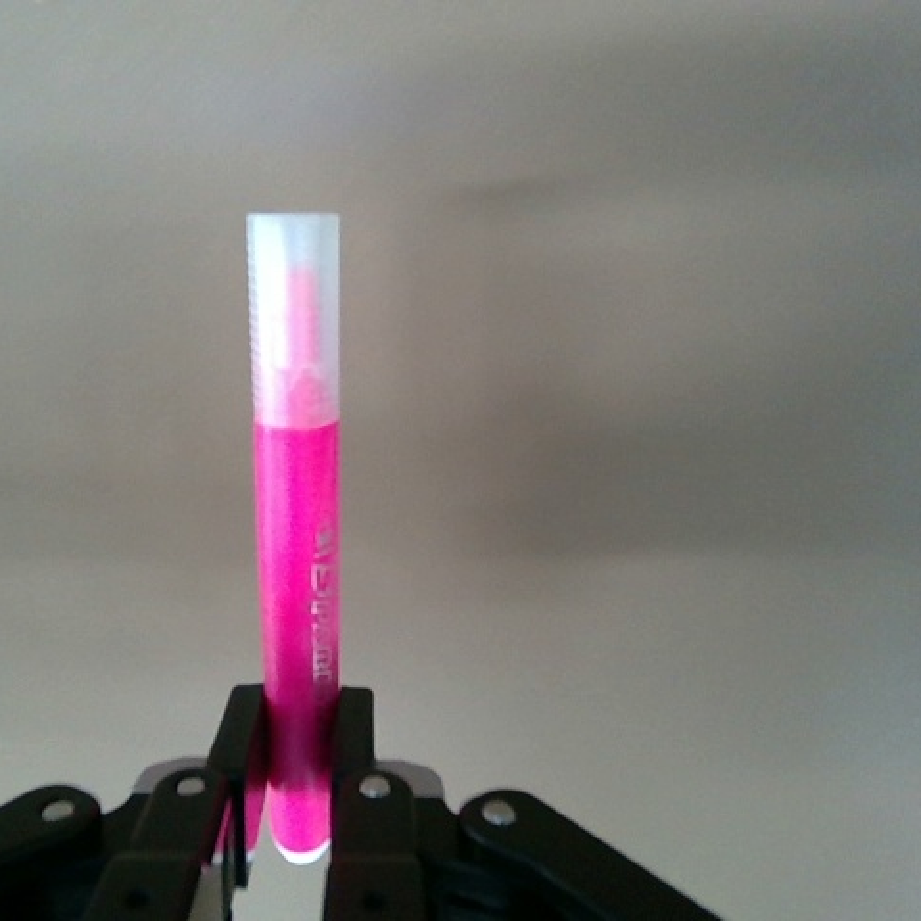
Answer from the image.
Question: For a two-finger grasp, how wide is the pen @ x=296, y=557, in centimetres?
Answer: 1.5

